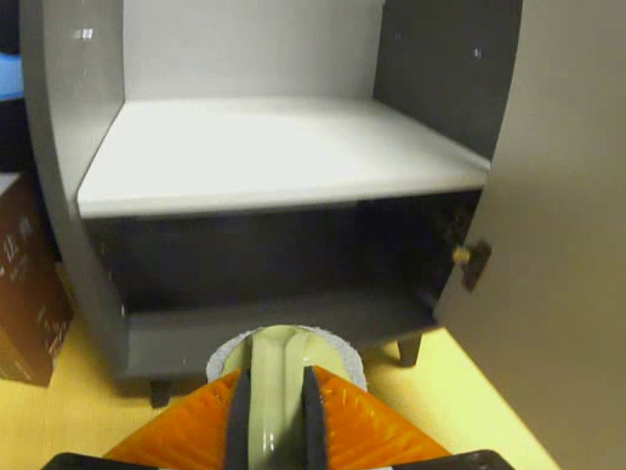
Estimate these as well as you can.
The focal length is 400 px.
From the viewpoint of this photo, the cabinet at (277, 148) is 333 mm away.
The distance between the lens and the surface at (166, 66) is 427 mm.
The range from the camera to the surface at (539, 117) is 253 mm.
